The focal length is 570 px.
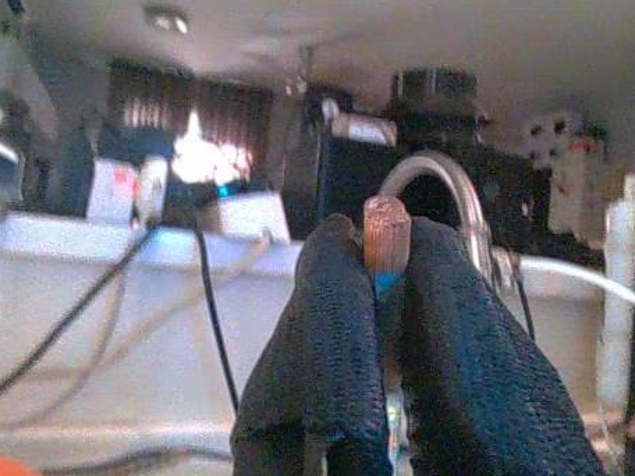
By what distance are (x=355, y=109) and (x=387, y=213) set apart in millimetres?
775

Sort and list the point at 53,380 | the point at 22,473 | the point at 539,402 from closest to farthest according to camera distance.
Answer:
the point at 539,402 → the point at 22,473 → the point at 53,380

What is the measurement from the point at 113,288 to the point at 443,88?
1.756 feet

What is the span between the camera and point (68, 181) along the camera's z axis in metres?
0.575

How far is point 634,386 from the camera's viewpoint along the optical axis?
61.1 cm

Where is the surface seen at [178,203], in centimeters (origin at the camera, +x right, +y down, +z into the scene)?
(-14.0, -3.4, 57.2)

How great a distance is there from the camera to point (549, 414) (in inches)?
2.39

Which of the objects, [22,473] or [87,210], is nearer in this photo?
[22,473]

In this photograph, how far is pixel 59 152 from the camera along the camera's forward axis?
576 millimetres

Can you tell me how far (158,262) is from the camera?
1.812 feet

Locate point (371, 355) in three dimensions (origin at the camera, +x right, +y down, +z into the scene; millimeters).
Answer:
(6, 14, 65)

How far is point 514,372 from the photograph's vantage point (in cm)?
6.3

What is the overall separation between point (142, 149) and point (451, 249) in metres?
0.546

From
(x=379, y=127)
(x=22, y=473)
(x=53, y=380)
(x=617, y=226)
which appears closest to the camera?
(x=22, y=473)

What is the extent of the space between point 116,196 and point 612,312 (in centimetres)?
57.1

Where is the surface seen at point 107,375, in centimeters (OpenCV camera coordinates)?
(-19.9, 13.1, 54.8)

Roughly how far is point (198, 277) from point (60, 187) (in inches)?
6.54

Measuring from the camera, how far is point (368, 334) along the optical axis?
68 mm

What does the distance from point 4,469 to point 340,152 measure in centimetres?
48.9

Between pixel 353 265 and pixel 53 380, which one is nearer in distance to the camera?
pixel 353 265

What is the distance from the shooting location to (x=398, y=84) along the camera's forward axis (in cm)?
85.5

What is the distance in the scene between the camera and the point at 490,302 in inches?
2.85

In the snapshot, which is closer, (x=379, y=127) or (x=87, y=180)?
(x=87, y=180)
